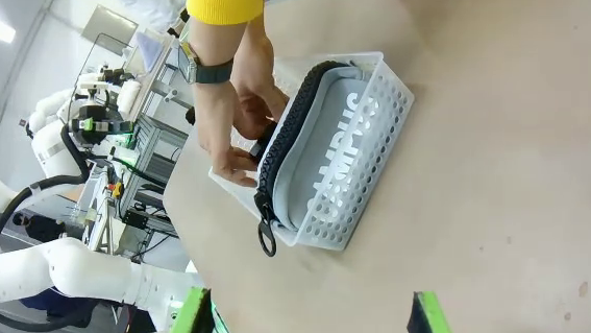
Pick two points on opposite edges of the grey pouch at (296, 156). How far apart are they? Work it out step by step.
Actual size ≈ 21.5 cm
Edges: (259, 238), (341, 63)
Size in the image = √((341 - 259)² + (238 - 63)²) = 193 px
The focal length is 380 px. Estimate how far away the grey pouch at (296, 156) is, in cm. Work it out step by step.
Depth = focal length × actual size / size in the image = 380 × 21.5 / 193 = 42.3 cm
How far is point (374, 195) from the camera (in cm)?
40.1
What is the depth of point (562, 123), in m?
0.252
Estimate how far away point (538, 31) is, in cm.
29.0
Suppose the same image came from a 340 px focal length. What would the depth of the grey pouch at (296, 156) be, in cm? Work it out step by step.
Depth = focal length × actual size / size in the image = 340 × 21.5 / 193 = 37.9 cm
